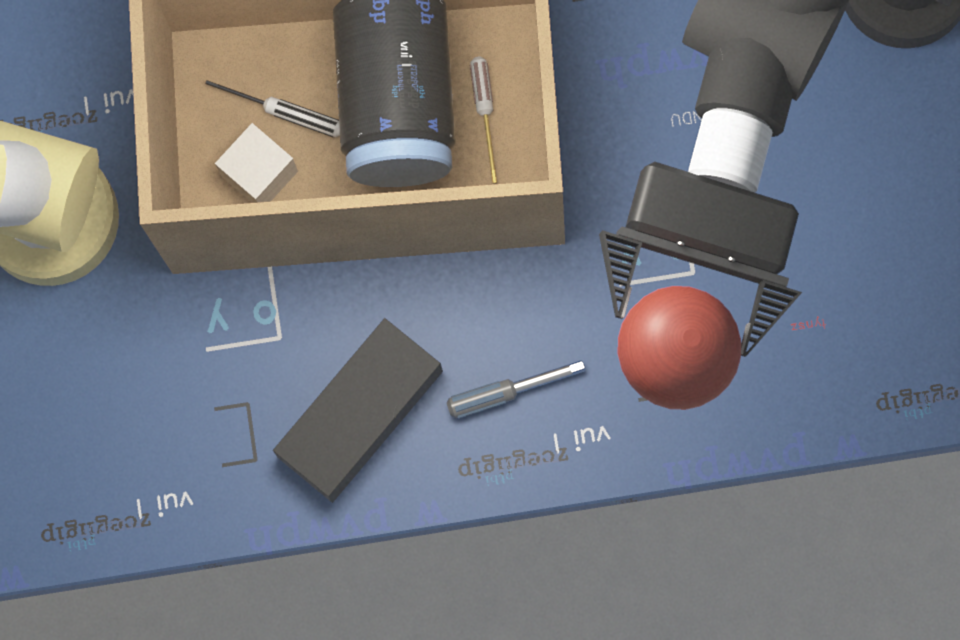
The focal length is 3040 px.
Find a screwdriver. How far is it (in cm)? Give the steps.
Pixel: (505, 391)
Endpoints: (448, 409), (583, 365)
Span in pixels = √((583 - 448)² + (409 - 365)²) = 142 px
True span ≈ 10.7 cm
Distance from the camera = focal length × true span / span in pixels = 3040 × 10.7 / 142 = 229.1 cm
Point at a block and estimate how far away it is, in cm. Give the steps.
Pixel: (358, 410)
Endpoints: (302, 477), (414, 343)
Span in pixels = √((414 - 302)² + (477 - 343)²) = 175 px
True span ≈ 13.0 cm
Distance from the camera = focal length × true span / span in pixels = 3040 × 13.0 / 175 = 225.8 cm
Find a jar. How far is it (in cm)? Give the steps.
Pixel: (394, 90)
Endpoints: (338, 95), (451, 88)
Span in pixels = √((451 - 338)² + (95 - 88)²) = 113 px
True span ≈ 8.2 cm
Distance from the camera = focal length × true span / span in pixels = 3040 × 8.2 / 113 = 220.6 cm
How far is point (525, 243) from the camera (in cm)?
230.2
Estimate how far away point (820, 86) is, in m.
2.33
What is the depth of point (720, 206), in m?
1.92
